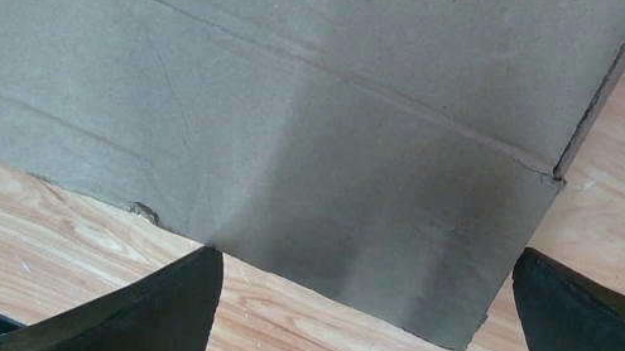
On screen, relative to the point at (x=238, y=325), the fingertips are higher.
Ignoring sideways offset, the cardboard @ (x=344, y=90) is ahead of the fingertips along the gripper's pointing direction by 1.5 centimeters.
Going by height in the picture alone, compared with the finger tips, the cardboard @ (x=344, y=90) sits higher.
